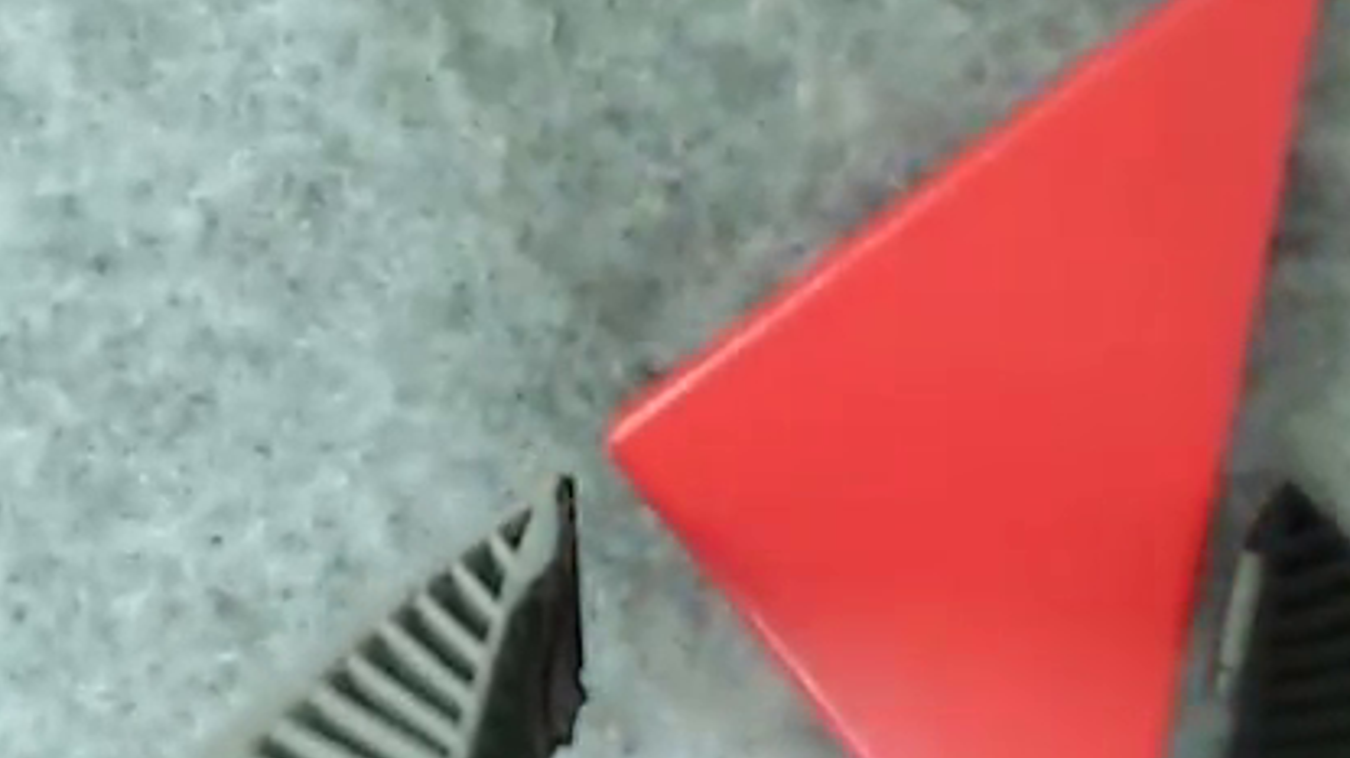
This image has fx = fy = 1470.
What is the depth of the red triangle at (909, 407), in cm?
11.4
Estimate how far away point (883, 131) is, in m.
0.12
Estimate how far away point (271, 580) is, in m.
0.13
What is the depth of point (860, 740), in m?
0.12
